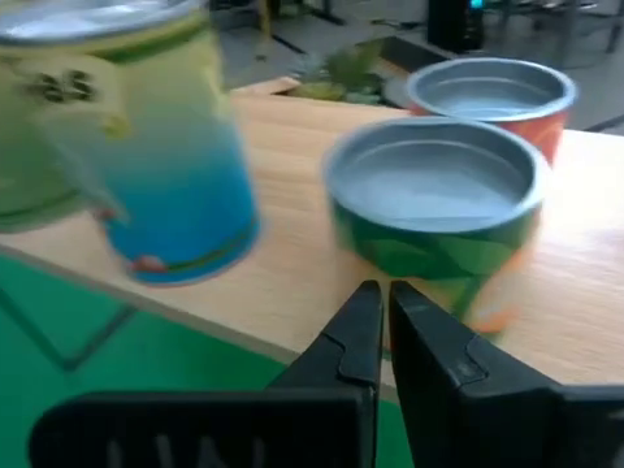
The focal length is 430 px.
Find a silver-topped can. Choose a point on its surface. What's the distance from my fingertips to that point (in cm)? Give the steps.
Where the fingertips would meet: pixel (396, 308), depth ≈ 10.9 cm
Silver-topped can: pixel (111, 64), depth ≈ 12.3 cm
Forward = object depth − fingertip depth = 12.3 − 10.9 = 1.4 cm
Right of the fingertips ≈ -8.2 cm
Down from the fingertips ≈ -6.9 cm
Distance = √(forward² + right² + down²) = √(1.4² + (-8.2)² + (-6.9)²) = 10.8 cm
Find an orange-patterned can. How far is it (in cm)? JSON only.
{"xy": [508, 92], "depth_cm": 19.5}
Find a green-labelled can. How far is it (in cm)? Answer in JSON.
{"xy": [4, 176], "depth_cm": 19.7}
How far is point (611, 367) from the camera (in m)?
0.140
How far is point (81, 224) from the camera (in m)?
0.228
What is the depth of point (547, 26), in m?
3.237
